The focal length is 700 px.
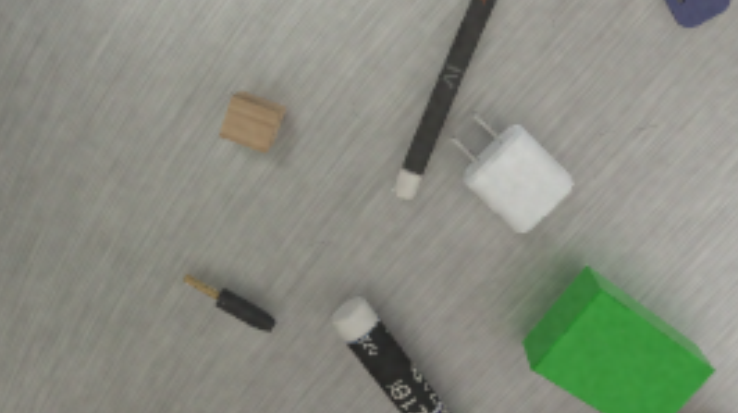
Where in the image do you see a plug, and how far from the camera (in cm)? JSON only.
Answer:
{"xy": [234, 306], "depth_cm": 30.6}

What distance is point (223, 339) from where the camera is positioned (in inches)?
12.68

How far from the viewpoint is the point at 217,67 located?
28.4cm

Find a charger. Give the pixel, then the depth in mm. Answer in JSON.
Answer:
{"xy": [517, 176], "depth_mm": 270}

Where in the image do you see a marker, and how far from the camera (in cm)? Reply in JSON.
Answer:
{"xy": [403, 383], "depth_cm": 30.4}

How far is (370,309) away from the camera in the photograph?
0.302m

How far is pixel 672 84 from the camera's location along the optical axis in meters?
0.274

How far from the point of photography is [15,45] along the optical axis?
28.5 cm

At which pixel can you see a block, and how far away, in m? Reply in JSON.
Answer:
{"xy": [251, 120], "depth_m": 0.274}

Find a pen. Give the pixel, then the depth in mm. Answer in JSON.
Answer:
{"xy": [453, 67], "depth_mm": 269}

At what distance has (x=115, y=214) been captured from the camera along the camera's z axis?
12.05 inches
